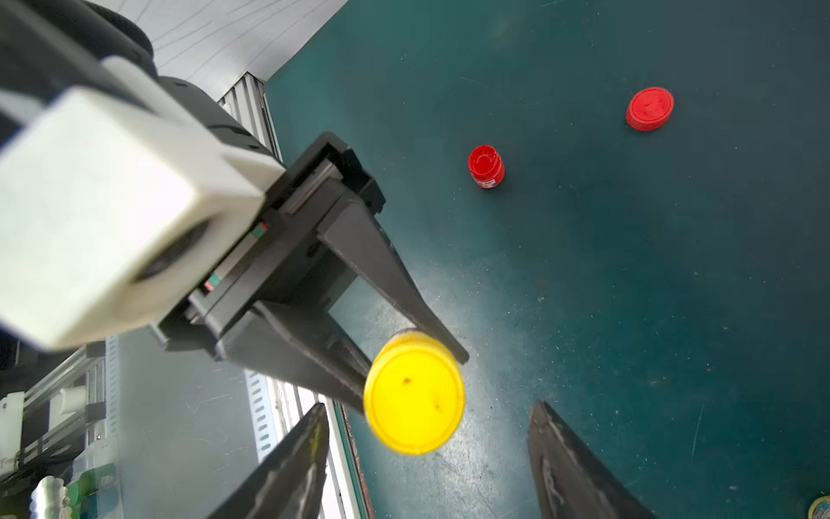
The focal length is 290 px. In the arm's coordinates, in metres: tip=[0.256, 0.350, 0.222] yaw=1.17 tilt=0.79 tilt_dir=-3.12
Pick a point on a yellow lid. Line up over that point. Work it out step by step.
Yellow lid: pixel (413, 393)
Going straight down, the gripper lands at: (423, 419)
Error right in the picture ~ 0.000 m
Error up in the picture ~ 0.009 m
Picture right, in the arm's axes = (cos(yaw), sin(yaw)) = (cos(1.17), sin(1.17)) = (0.390, 0.921)
Picture up, in the arm's axes = (-sin(yaw), cos(yaw)) = (-0.921, 0.390)
Move = error right * picture right + error up * picture up = 0.000 * (0.390, 0.921) + 0.009 * (-0.921, 0.390) = (-0.008, 0.004) m
Goal = tip + move = (0.256, 0.350) + (-0.008, 0.004) = (0.248, 0.354) m
Length of the move = sqrt((-0.008)**2 + 0.004**2) = 0.009 m
Lined up before moving (within 0.02 m)? 0.009 < 0.02, so yes
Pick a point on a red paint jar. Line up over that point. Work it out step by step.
Red paint jar: pixel (485, 163)
Going straight down, the gripper lands at: (423, 419)
Error right in the picture ~ -0.006 m, after correcting for the viewing angle (in raw pixels, the point is right of the landing spot)
Error up in the picture ~ 0.183 m
Picture right, in the arm's axes = (cos(yaw), sin(yaw)) = (cos(1.17), sin(1.17)) = (0.390, 0.921)
Picture up, in the arm's axes = (-sin(yaw), cos(yaw)) = (-0.921, 0.390)
Move = error right * picture right + error up * picture up = -0.006 * (0.390, 0.921) + 0.183 * (-0.921, 0.390) = (-0.171, 0.066) m
Goal = tip + move = (0.256, 0.350) + (-0.171, 0.066) = (0.085, 0.416) m
Length of the move = sqrt((-0.171)**2 + 0.066**2) = 0.183 m
Lined up before moving (within 0.02 m)? 0.183 >= 0.02, so no
